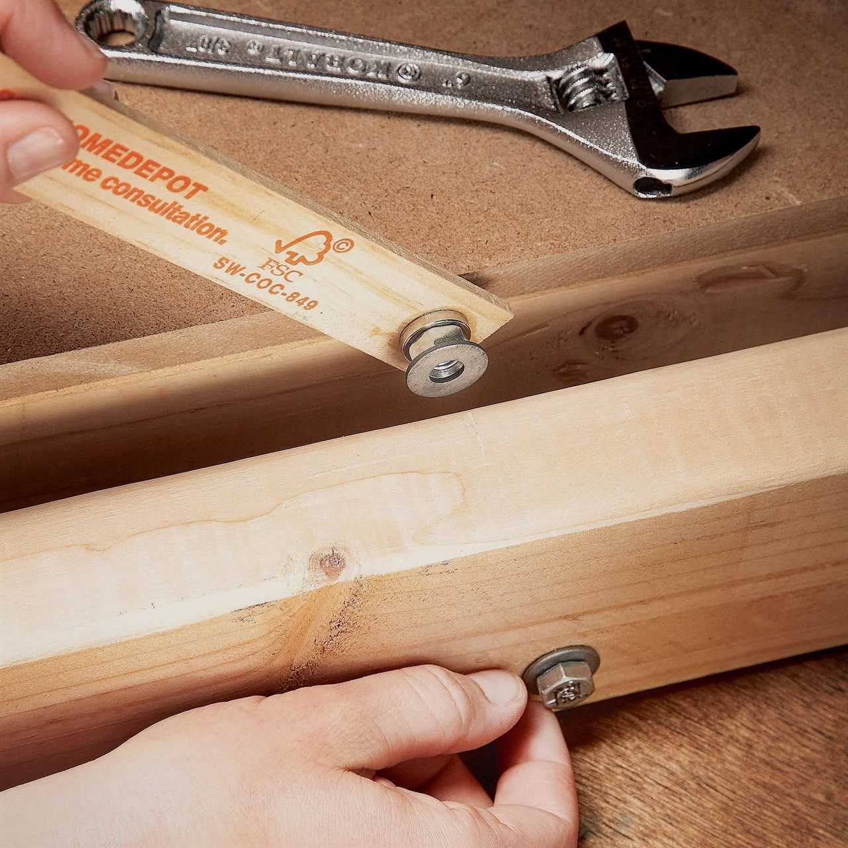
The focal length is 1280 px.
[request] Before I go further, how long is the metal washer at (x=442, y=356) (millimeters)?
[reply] 19 millimeters
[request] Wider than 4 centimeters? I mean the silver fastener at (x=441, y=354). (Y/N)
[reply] N
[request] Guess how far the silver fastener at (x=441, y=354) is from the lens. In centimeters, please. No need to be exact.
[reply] 28 centimeters
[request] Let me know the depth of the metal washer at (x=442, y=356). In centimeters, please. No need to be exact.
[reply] 28 centimeters
